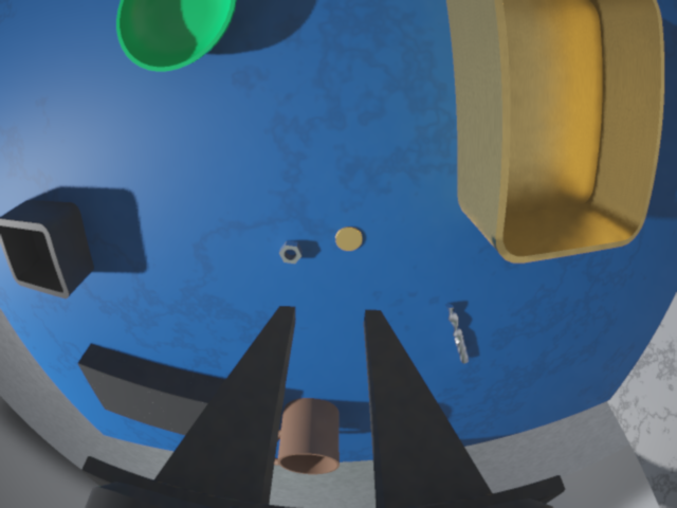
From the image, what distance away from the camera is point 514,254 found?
7.26 inches

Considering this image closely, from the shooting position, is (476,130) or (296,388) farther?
(296,388)

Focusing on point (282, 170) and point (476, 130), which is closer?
point (476, 130)

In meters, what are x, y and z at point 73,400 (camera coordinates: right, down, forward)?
(-0.542, 0.300, 0.431)

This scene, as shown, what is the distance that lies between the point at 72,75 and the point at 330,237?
27.6cm

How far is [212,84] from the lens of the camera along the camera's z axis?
7.49 inches

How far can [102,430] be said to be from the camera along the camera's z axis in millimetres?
488

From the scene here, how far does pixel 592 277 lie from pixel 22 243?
65.6 centimetres

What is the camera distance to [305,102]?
200 mm

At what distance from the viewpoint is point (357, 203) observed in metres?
0.240

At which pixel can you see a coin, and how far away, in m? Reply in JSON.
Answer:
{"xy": [348, 238], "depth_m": 0.253}

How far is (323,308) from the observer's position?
0.957ft

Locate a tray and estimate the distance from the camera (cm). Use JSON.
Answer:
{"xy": [35, 251], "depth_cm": 24.9}

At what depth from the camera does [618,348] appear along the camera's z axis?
359mm

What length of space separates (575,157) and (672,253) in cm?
28.8

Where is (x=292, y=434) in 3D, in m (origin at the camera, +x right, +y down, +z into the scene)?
(-0.054, 0.212, 0.325)

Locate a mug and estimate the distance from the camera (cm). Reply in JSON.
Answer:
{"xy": [309, 436], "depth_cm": 31.9}

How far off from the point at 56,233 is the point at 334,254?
259mm

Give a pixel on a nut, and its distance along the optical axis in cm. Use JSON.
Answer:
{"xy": [291, 257], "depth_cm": 25.8}

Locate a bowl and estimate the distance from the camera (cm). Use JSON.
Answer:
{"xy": [171, 30], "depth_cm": 16.3}

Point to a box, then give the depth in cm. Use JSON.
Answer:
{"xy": [147, 388], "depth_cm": 30.7}

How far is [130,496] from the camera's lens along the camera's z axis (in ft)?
0.133
